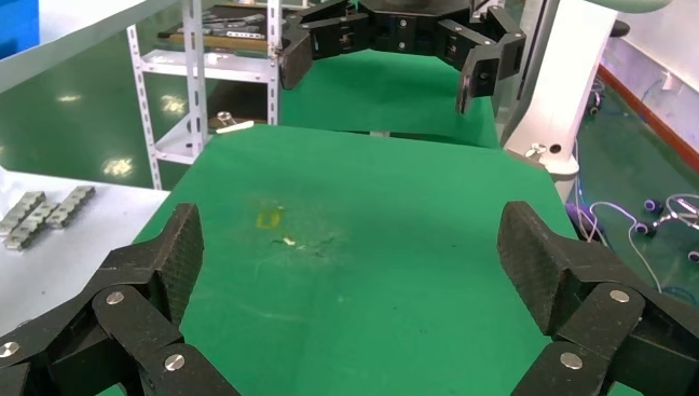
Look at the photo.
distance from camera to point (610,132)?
2944 mm or so.

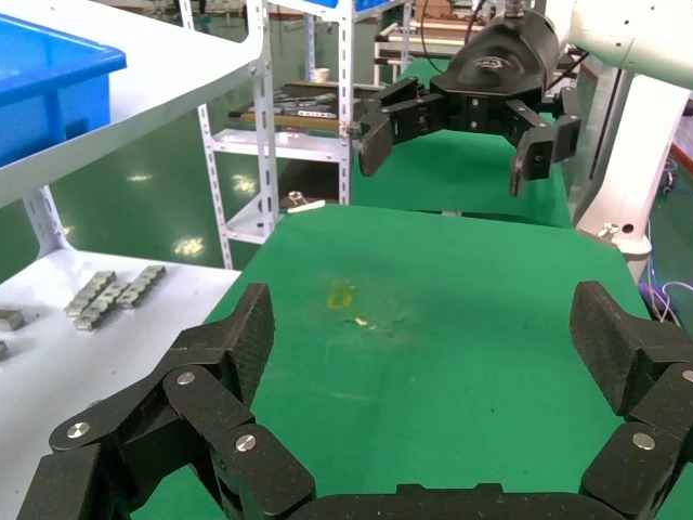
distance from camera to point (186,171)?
2960 mm or so.

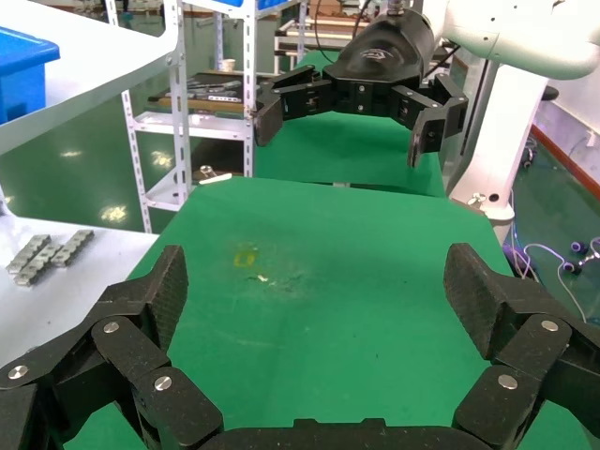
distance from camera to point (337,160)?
1335 mm or so.

